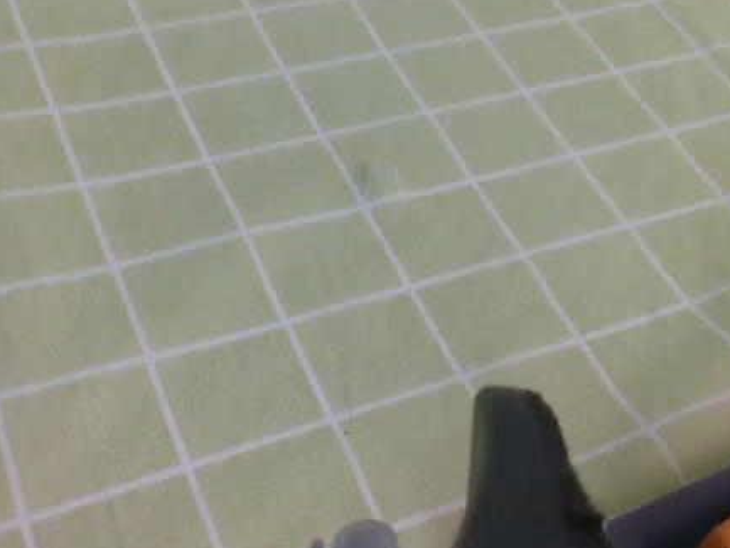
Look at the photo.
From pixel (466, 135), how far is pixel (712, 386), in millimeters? Approx. 137 mm.
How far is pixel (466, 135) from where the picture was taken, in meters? Approx. 0.415 m.
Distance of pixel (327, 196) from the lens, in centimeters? Approx. 38.4 cm.
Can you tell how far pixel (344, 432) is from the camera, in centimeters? Approx. 32.1 cm.
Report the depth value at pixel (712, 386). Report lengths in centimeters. Approx. 35.2 cm.
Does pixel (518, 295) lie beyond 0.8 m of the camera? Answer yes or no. No.
